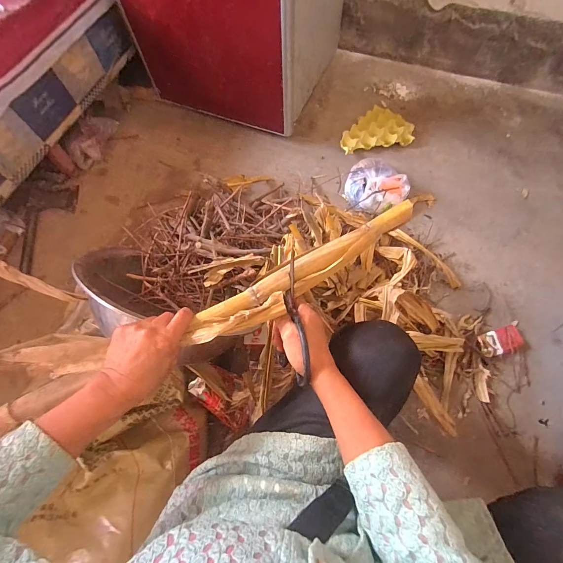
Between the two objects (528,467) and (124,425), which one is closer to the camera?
(124,425)

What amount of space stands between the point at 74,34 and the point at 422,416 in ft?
4.514

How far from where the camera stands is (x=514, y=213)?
1.023 meters

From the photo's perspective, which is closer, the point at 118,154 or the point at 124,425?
the point at 124,425

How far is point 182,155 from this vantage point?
108.7 centimetres

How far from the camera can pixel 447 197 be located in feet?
3.406

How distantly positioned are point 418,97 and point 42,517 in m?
1.652

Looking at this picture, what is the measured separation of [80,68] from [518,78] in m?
1.591

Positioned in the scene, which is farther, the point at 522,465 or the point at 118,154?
the point at 118,154

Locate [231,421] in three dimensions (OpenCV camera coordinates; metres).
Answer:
(-0.119, 0.333, 0.723)

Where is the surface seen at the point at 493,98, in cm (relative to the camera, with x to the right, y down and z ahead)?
(84.4, -72.6, 121.0)

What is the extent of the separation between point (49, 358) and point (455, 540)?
472 millimetres

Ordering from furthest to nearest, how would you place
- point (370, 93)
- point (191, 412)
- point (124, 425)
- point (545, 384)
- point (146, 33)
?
point (370, 93) > point (146, 33) > point (545, 384) > point (191, 412) > point (124, 425)

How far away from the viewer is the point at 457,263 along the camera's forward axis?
95.4cm

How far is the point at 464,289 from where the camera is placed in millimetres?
917

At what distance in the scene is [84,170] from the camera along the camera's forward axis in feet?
3.342

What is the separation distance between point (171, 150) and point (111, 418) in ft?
3.290

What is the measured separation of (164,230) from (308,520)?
76.0 centimetres

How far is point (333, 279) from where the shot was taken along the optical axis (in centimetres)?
76.2

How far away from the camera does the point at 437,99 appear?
119.2 cm

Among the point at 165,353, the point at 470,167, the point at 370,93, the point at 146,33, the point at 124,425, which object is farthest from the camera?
the point at 370,93

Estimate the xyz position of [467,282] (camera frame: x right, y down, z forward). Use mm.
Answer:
(565, 4, 926)

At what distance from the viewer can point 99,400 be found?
1.090ft
